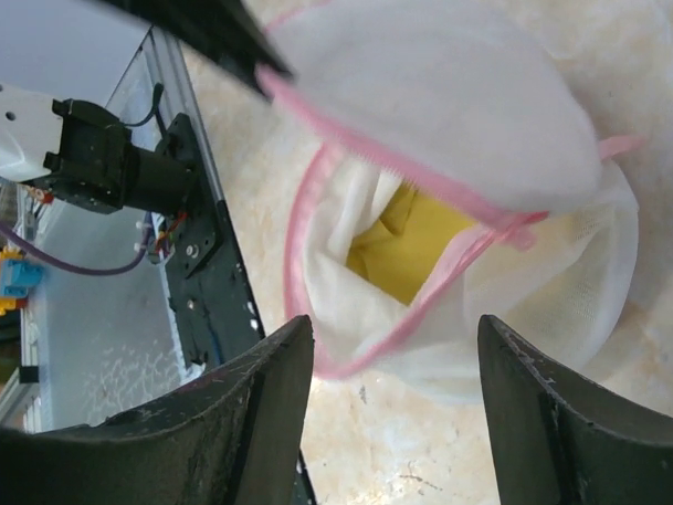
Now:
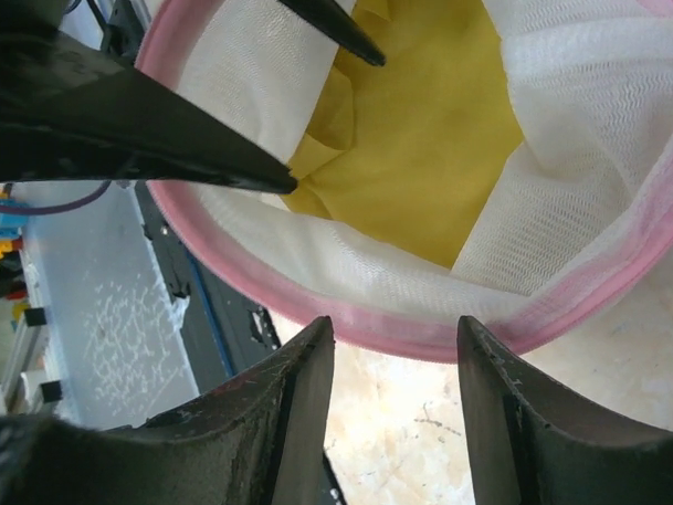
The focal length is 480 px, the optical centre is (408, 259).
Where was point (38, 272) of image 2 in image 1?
[39, 331]
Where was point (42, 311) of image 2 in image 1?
[36, 369]
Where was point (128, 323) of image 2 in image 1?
[135, 385]
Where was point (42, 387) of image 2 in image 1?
hidden
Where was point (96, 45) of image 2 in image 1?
[152, 147]
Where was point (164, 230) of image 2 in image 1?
[190, 304]
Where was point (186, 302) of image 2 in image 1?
[201, 368]
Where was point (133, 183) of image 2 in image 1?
[164, 260]
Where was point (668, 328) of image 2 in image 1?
hidden
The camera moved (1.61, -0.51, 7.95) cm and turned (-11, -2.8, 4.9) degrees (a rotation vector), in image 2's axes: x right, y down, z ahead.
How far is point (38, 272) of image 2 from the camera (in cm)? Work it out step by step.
Match in image 1: (39, 331)
Lens distortion: small
With the camera's turn undone = (39, 331) rotated by (11, 2.8, -4.9) degrees = (84, 266)
Parallax in x = 84 − 38 = 46 px
Pixels from centre = 84 − 408 = -324 px
Depth = (focal length × move right − pixels from centre × move ahead) / parallax = (480 × 1.61 − (-324) × 7.95) / 46 = (772.8 − (-2575.8)) / 46 = 3348.6 / 46 = 72.8 cm
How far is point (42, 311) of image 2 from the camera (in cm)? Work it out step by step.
Match in image 1: (36, 369)
Lens distortion: small
With the camera's turn undone = (36, 369) rotated by (11, 2.8, -4.9) degrees = (89, 301)
Parallax in x = 89 − 42 = 47 px
Pixels from centre = 89 − 408 = -319 px
Depth = (focal length × move right − pixels from centre × move ahead) / parallax = (480 × 1.61 − (-319) × 7.95) / 47 = (772.8 − (-2536.05)) / 47 = 3308.85 / 47 = 70.4 cm
